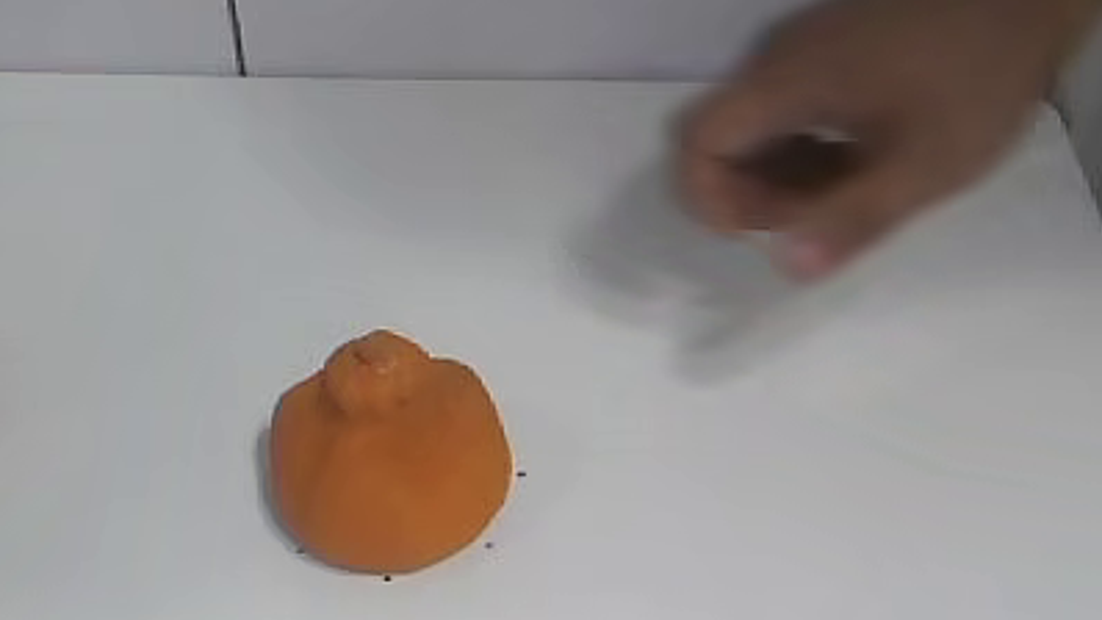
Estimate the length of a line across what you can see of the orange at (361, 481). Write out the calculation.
True span ≈ 8.1 cm
Opposite edges: (292, 537), (482, 385)
Span in pixels = √((482 − 292)² + (537 − 385)²) = 243 px
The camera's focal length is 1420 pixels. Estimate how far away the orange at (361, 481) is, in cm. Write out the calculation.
Distance = focal length × true span ÷ span in pixels = 1420 × 8.1 ÷ 243 = 47.3 cm
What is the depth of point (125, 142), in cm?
66.8
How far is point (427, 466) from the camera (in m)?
0.450
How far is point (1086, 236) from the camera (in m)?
0.615
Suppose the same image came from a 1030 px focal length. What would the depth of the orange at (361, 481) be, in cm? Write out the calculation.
Distance = focal length × true span ÷ span in pixels = 1030 × 8.1 ÷ 243 = 34.3 cm
